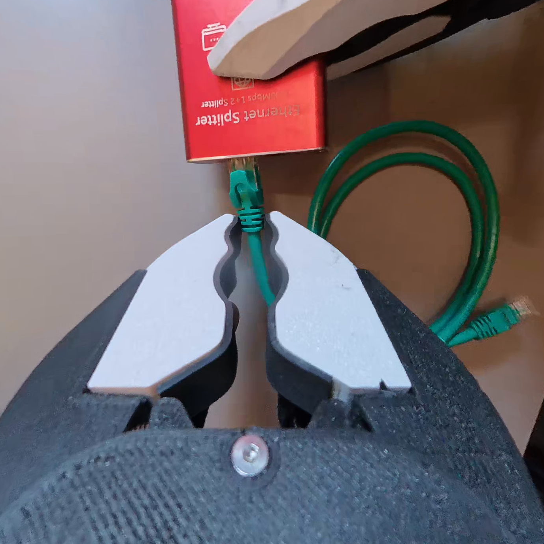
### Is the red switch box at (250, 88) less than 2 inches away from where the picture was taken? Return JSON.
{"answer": false}

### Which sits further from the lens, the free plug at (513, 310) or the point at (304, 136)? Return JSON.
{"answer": "free plug at (513, 310)"}

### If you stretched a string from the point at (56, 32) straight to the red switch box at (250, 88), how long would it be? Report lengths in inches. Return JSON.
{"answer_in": 4.1}

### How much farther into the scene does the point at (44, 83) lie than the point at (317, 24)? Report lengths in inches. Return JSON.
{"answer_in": 1.9}

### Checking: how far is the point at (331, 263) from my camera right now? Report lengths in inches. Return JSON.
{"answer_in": 3.9}

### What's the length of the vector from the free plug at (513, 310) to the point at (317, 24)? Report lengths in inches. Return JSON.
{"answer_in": 8.2}

